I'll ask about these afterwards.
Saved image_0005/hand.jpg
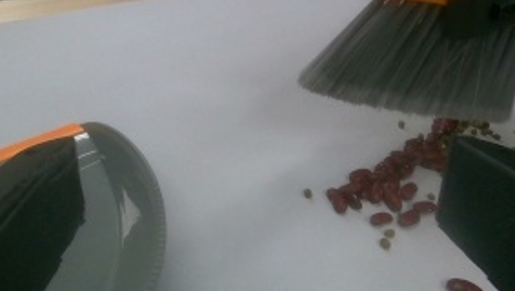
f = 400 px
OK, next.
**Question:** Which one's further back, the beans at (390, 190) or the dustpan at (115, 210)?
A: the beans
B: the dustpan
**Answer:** A: the beans

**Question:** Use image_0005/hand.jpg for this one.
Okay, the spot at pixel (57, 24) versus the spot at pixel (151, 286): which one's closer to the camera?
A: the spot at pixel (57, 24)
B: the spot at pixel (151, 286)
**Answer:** B: the spot at pixel (151, 286)

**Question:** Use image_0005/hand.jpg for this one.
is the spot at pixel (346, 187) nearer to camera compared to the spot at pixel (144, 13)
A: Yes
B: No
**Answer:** A: Yes

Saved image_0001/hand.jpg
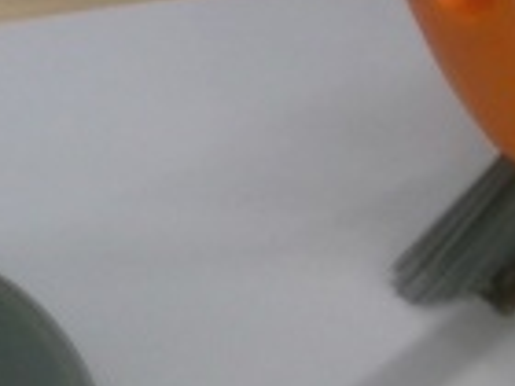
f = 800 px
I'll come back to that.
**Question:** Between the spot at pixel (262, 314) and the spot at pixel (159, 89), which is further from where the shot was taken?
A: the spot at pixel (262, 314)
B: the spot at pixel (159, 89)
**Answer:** B: the spot at pixel (159, 89)

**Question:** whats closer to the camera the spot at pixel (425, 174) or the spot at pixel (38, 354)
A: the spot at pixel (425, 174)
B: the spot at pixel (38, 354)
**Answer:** B: the spot at pixel (38, 354)

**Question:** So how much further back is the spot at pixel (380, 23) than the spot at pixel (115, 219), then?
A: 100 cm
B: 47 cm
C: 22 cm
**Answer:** C: 22 cm

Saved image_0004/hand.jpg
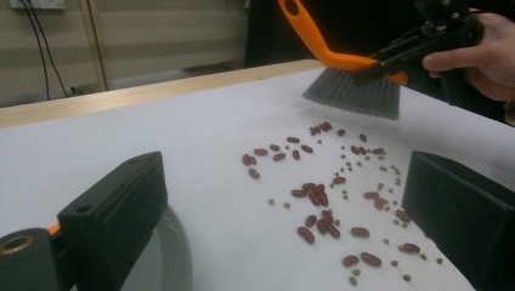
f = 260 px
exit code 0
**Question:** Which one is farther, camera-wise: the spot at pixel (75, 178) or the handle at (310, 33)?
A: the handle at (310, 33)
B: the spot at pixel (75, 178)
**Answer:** A: the handle at (310, 33)

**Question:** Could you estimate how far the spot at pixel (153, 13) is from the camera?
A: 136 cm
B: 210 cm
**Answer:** A: 136 cm

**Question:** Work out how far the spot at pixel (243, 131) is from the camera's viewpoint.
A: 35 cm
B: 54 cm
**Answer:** A: 35 cm

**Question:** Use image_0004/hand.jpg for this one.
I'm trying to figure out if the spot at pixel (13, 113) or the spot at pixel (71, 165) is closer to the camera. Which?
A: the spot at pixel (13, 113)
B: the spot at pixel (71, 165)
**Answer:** B: the spot at pixel (71, 165)

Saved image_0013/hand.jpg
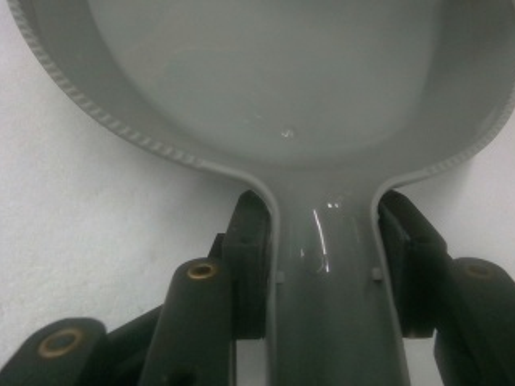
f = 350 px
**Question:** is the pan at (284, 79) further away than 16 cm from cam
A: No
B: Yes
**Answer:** A: No

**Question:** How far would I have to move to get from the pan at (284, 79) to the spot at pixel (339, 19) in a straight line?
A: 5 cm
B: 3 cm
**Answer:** A: 5 cm

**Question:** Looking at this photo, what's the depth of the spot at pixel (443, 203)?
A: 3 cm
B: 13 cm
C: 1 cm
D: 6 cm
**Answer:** B: 13 cm

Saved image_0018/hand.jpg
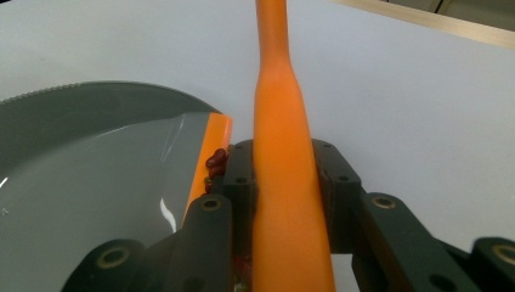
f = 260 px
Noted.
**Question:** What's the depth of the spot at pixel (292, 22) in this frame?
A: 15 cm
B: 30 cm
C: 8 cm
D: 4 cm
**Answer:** B: 30 cm

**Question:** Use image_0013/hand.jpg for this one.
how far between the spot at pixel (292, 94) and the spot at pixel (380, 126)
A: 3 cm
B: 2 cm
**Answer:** A: 3 cm

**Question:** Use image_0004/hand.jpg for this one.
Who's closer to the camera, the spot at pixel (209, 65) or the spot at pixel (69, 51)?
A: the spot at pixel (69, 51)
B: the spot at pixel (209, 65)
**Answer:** A: the spot at pixel (69, 51)

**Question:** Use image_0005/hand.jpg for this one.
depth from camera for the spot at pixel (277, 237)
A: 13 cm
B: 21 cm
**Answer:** B: 21 cm

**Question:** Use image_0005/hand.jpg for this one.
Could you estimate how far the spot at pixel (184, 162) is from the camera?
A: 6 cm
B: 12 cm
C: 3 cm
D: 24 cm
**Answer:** D: 24 cm

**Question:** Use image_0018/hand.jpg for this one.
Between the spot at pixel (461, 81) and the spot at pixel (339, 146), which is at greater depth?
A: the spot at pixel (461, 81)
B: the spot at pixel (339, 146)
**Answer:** A: the spot at pixel (461, 81)

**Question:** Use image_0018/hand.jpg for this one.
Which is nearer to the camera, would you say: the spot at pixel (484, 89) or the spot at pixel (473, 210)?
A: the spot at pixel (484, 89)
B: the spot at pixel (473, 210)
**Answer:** B: the spot at pixel (473, 210)

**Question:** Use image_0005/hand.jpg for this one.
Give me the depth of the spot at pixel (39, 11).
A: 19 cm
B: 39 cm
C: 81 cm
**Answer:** B: 39 cm

